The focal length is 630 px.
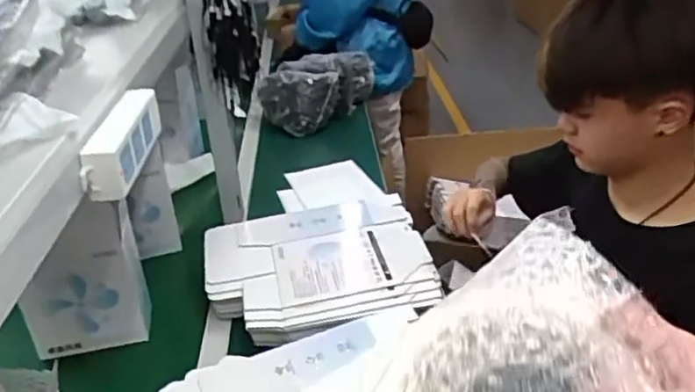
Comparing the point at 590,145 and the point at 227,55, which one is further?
the point at 227,55

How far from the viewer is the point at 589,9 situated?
0.733m

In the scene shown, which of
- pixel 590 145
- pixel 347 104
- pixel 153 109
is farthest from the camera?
pixel 347 104

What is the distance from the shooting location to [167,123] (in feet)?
4.944

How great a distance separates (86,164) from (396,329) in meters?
0.463

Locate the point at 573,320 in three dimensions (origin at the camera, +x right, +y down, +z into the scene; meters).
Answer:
(0.099, 0.054, 0.274)

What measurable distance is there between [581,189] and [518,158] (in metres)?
0.143

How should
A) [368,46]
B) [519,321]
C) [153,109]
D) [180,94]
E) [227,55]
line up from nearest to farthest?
1. [519,321]
2. [153,109]
3. [227,55]
4. [180,94]
5. [368,46]

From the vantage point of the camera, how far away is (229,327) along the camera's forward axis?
100.1cm

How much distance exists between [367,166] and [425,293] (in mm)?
918

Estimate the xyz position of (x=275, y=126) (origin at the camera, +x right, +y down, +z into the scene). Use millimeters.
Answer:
(-185, -180, 1625)

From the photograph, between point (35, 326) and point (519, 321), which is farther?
point (35, 326)

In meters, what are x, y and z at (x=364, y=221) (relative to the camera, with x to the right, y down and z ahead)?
(0.030, 0.045, 1.096)

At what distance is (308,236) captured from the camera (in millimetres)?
1077

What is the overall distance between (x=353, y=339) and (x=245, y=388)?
0.496ft

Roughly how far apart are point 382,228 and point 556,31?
0.459m

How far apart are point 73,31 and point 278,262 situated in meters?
0.460

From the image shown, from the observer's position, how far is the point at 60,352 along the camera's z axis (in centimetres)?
96.2

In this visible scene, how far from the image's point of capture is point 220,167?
1271mm

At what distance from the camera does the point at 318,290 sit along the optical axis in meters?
0.961

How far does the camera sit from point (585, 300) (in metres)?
0.278

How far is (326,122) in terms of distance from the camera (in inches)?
67.80

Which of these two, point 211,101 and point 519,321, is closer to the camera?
point 519,321
